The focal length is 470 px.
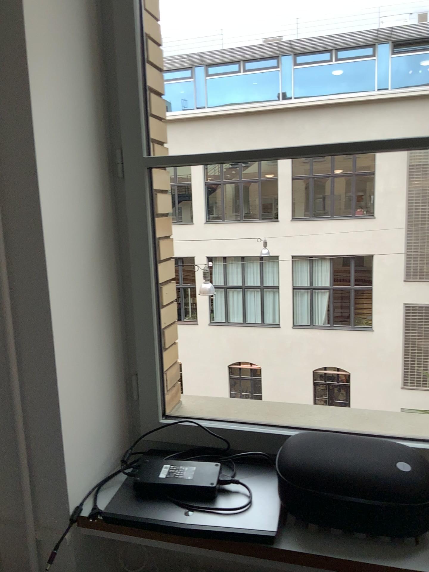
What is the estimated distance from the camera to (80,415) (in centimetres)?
111

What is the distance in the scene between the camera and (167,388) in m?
1.56

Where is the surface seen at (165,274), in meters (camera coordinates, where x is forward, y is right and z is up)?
(1.55, -0.16, 0.02)

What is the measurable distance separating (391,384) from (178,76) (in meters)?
2.78

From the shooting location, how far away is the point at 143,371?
129cm

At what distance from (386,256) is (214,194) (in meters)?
2.21

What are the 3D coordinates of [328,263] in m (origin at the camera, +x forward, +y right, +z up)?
(2.63, 0.64, 0.09)

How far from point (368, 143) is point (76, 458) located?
986 millimetres

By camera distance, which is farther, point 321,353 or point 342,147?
point 321,353

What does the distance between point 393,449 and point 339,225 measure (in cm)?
152

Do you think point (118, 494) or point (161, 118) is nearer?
point (118, 494)

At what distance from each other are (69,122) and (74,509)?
884 millimetres

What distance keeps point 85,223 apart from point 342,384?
131 cm

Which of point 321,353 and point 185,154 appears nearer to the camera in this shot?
point 185,154

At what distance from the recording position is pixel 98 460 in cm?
120

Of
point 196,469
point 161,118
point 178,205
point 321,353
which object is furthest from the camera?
point 178,205

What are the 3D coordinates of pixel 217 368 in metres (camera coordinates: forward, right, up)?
(2.47, 0.02, -0.46)

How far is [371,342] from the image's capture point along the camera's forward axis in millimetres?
2512

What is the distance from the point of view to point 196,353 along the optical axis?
106 inches

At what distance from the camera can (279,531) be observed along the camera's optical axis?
1061 mm

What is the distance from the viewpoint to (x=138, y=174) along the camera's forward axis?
3.96 ft

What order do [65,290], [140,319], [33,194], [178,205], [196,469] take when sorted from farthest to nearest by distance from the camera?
[178,205] > [140,319] > [196,469] > [65,290] > [33,194]

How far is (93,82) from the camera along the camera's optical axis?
3.80ft
